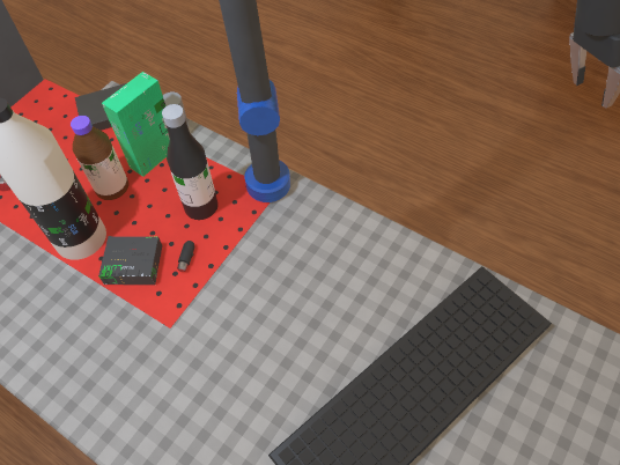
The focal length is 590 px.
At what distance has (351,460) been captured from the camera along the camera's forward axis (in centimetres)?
77.3

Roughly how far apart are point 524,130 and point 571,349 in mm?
1203

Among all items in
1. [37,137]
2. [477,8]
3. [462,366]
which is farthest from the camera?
[477,8]

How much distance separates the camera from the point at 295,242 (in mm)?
978

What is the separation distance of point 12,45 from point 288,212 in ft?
2.682

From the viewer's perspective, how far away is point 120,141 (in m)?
1.005

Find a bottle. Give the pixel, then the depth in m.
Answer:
(44, 182), 0.806 m

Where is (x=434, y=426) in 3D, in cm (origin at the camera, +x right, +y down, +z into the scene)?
(16.6, 26.0, 79.5)

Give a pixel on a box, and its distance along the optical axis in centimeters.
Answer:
(139, 123), 97.7 centimeters

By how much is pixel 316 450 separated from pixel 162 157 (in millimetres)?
591

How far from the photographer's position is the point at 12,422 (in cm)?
143.2

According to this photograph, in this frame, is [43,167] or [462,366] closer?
[43,167]

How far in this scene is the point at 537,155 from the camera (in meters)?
1.856

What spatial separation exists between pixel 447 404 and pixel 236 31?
1.865 feet

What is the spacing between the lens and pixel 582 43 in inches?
35.14

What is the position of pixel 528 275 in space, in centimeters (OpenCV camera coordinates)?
(59.6, 11.8, 162.6)

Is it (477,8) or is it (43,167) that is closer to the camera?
(43,167)

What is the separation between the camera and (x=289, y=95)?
79.91 inches

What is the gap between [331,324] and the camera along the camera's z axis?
35.30 inches
